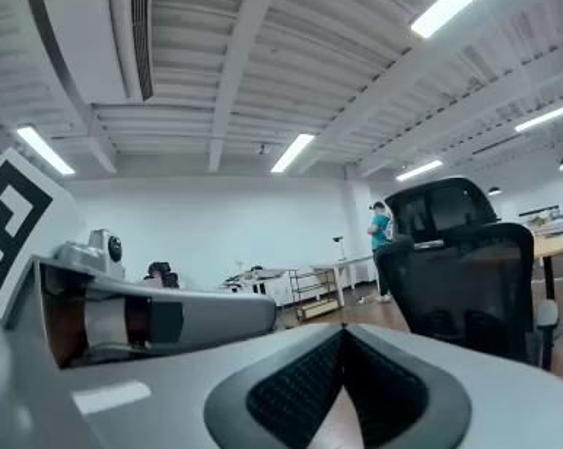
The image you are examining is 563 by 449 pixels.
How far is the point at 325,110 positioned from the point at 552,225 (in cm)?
396.2

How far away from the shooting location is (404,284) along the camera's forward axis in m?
0.670

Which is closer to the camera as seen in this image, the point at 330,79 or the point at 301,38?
the point at 301,38

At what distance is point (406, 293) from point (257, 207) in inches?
148.70

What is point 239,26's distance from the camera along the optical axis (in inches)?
54.69

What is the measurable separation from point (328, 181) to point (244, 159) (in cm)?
190.1

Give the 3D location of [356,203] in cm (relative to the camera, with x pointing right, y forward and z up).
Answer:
(172.1, 487.5, 49.0)

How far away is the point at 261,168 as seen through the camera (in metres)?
4.404

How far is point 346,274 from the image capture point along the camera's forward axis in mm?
4786

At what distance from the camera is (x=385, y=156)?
413.2cm

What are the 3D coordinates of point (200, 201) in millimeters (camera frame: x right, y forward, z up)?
(-1450, 4009, 388)

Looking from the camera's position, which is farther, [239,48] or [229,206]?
[229,206]

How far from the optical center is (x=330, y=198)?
482.5cm

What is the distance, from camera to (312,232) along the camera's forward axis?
4.608 metres

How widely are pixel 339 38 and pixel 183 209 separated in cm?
348.2

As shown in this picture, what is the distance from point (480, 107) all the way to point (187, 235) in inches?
206.09

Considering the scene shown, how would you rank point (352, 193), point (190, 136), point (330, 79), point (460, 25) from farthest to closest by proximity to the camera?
1. point (352, 193)
2. point (190, 136)
3. point (330, 79)
4. point (460, 25)

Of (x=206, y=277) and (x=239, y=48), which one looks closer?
(x=239, y=48)

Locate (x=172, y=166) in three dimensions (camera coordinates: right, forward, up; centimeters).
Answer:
(-197.6, 390.7, 99.0)

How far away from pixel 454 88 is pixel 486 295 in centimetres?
339.5

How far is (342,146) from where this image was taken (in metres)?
4.232

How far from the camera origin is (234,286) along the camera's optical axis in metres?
2.945

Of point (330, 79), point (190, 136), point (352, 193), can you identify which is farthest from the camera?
point (352, 193)
